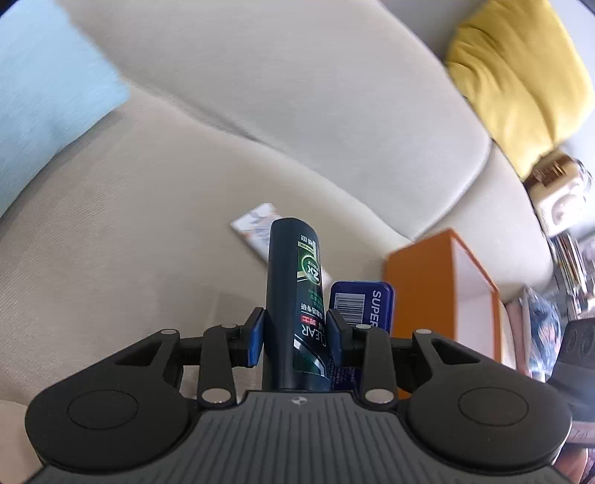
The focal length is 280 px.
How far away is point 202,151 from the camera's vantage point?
0.30 m

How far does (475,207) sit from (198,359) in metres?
0.65

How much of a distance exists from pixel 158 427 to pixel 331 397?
0.139ft

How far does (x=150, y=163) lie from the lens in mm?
248

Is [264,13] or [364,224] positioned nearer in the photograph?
[264,13]

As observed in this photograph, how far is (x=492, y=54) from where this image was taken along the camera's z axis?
34.7cm

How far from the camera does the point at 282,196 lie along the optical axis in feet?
1.15

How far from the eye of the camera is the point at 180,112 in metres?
0.31

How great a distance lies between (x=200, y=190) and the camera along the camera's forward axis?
276 mm

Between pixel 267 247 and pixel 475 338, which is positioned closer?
pixel 267 247

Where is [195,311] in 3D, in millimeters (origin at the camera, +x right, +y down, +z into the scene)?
(-95, 56, 221)

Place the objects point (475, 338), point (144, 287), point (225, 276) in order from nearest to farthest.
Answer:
1. point (144, 287)
2. point (225, 276)
3. point (475, 338)

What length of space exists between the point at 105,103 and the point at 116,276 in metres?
0.17

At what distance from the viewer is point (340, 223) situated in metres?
0.40

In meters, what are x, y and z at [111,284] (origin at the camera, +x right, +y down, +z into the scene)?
(-0.159, 0.031, 0.182)

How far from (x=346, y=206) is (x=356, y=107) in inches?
6.30

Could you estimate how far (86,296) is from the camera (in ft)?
0.54

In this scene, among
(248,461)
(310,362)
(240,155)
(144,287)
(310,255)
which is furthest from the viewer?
(240,155)

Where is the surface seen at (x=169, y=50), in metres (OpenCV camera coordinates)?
(-0.186, -0.266, 0.268)

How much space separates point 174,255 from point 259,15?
1.057 ft

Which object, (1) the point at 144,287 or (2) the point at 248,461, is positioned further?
(1) the point at 144,287

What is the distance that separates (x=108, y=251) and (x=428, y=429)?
0.24 meters

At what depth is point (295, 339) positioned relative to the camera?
115 millimetres
